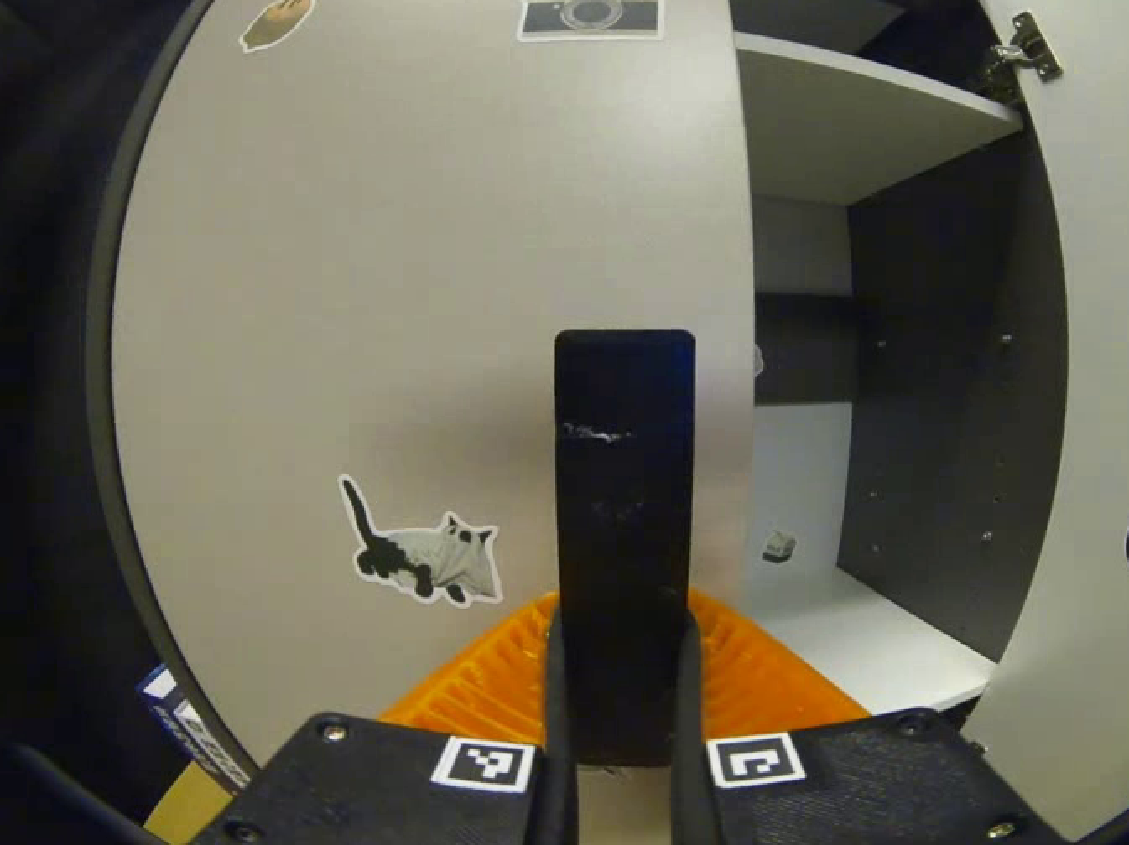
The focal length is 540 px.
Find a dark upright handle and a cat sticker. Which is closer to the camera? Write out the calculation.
Dark upright handle: pixel (624, 507), depth ~ 11.2 cm
Cat sticker: pixel (425, 554), depth ~ 16.3 cm
Comparison: 11.2 < 16.3
Closer to the camera: dark upright handle
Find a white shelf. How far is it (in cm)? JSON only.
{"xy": [861, 113], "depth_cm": 28.9}
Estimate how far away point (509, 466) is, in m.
0.159
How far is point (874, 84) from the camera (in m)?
0.248
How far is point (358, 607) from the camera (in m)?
0.162
